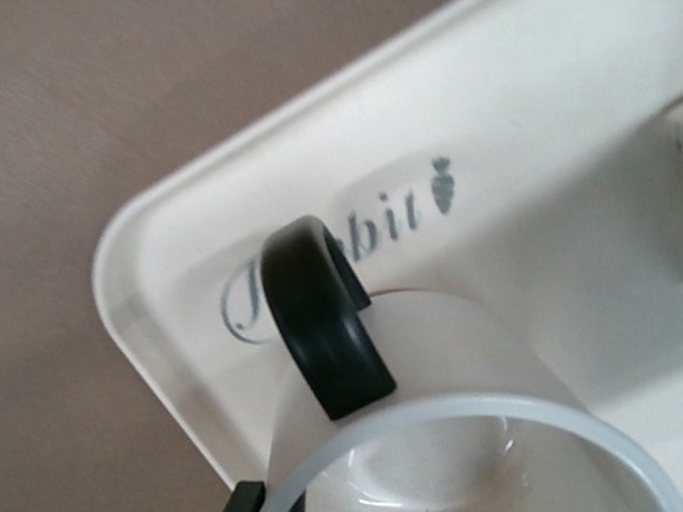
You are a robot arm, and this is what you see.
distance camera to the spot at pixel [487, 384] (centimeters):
11.1
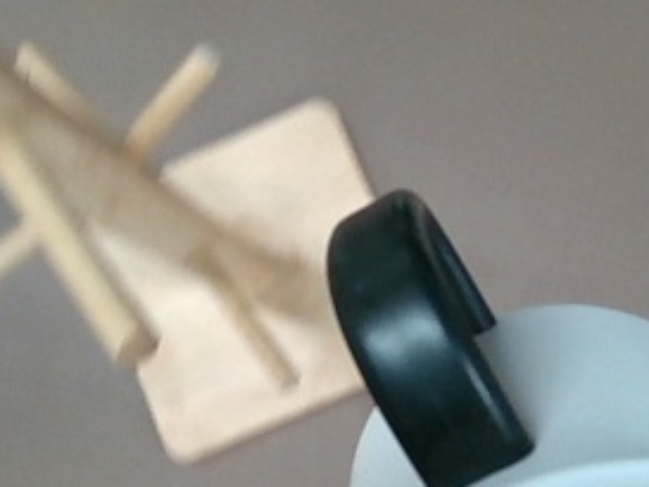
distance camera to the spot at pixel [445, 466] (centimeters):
11.4
